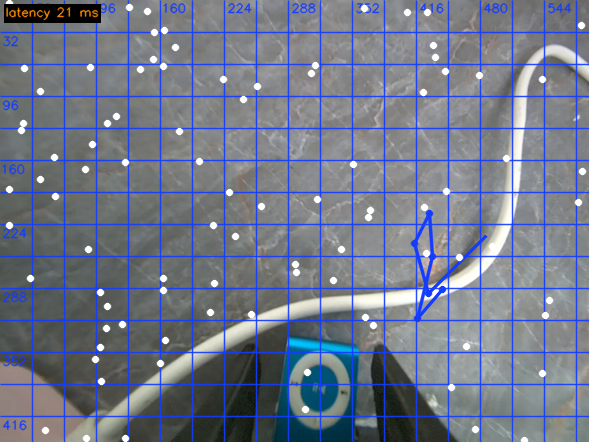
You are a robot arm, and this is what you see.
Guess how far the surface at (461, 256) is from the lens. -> 11.8 cm
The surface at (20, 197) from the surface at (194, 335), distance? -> 7.7 cm
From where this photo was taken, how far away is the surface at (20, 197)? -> 9.5 cm
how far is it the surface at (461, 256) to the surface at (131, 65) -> 17.2 cm
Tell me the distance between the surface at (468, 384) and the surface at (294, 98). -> 14.8 cm
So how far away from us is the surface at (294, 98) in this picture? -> 12.0 cm
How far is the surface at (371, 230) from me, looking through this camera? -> 11.3 cm
